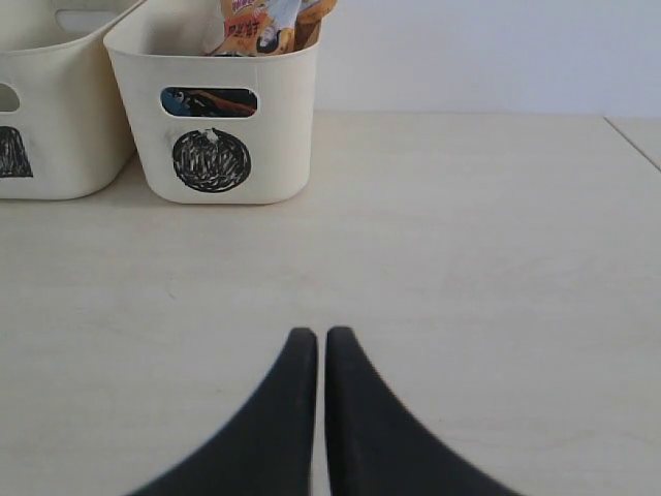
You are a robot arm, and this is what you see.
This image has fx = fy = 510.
Query: Let me know the depth of the spot at pixel (539,223).
Result: about 46.7cm
Query: Let me know the depth of the blue wrapper at (207,100).
Result: about 42.2cm
Query: Let me know the depth of the spot at pixel (351,95).
Result: about 65.7cm
Query: Let me know the depth of the spot at pixel (307,437).
Result: about 7.6cm
Query: Let me know the depth of the spot at pixel (649,107).
Result: about 66.3cm
